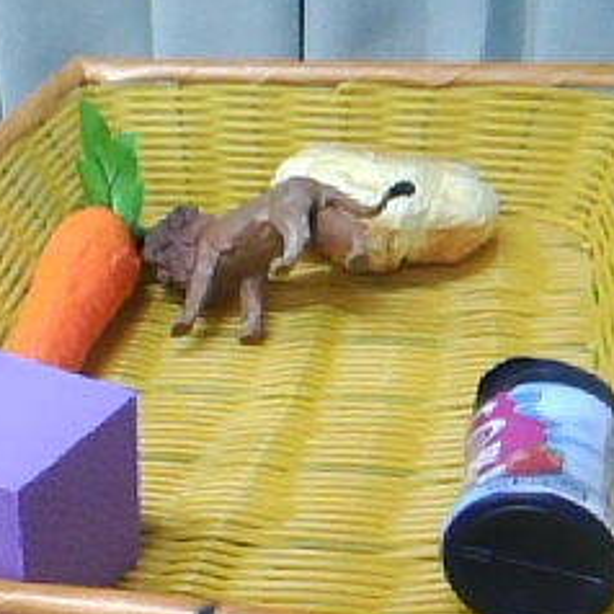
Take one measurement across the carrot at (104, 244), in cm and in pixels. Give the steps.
Actual size ≈ 3.6 cm
Endpoints: (56, 229), (139, 256)
Size in the image = √((139 − 56)² + (256 − 229)²) = 87 px
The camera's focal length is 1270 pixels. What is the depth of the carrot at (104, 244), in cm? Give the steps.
Distance from the camera = focal length × actual size ÷ size in the image = 1270 × 3.6 ÷ 87 = 52.6 cm
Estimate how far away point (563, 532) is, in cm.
33.7
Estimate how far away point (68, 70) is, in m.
0.600
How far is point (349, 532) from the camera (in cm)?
40.5
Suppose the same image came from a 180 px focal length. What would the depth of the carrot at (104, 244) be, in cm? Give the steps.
Distance from the camera = focal length × actual size ÷ size in the image = 180 × 3.6 ÷ 87 = 7.4 cm
